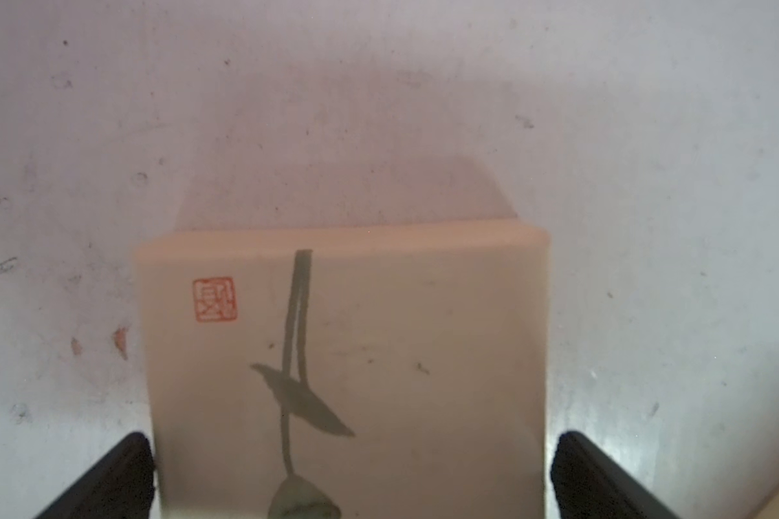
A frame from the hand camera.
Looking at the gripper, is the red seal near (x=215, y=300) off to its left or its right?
Left.
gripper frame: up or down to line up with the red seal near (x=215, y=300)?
Up.
